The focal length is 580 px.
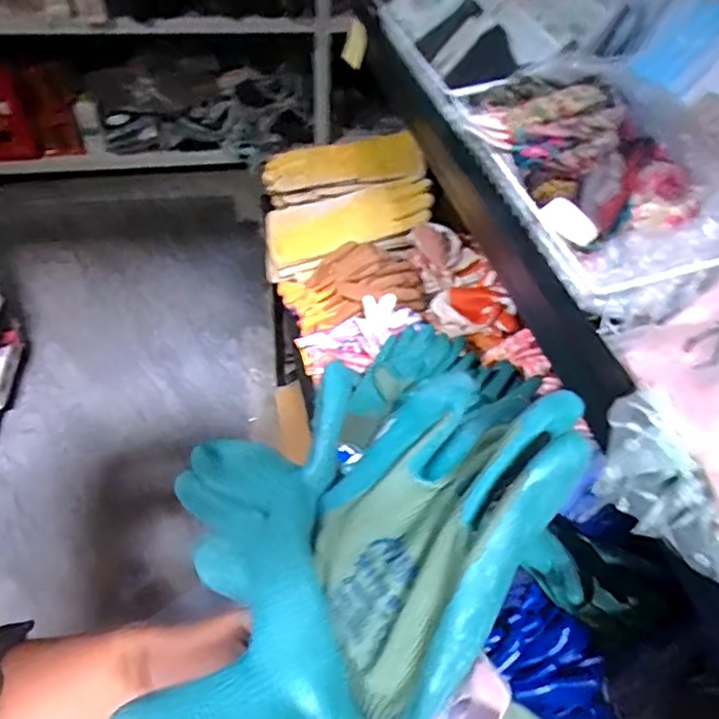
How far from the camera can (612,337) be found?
55.8 cm

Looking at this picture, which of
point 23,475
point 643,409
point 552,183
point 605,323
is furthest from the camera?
point 23,475

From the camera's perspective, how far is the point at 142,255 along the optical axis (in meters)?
2.487

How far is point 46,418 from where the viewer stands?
1.793 metres

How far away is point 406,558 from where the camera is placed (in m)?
0.221

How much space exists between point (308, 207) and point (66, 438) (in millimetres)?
1071

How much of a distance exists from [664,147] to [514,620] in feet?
1.741

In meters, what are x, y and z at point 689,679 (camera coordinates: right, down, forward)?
(0.342, 0.332, 0.604)

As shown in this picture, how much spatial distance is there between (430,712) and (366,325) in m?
0.821

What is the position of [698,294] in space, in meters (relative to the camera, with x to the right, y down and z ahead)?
(0.319, -0.061, 0.548)

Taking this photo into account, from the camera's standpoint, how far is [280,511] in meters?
0.267

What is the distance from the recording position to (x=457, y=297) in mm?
1042

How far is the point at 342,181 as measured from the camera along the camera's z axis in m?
1.244

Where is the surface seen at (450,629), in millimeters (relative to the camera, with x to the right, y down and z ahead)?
(30, 90, 194)

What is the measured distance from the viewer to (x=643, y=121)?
65.9 centimetres

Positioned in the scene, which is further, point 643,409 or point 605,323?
point 605,323

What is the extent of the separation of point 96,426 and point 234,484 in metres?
1.687

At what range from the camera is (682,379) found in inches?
18.66

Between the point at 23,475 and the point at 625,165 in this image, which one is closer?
the point at 625,165

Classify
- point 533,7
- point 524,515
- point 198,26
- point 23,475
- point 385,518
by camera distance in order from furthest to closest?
1. point 198,26
2. point 23,475
3. point 533,7
4. point 385,518
5. point 524,515

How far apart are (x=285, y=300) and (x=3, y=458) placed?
111.1cm

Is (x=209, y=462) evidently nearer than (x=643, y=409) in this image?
Yes

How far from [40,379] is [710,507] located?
195.5 cm
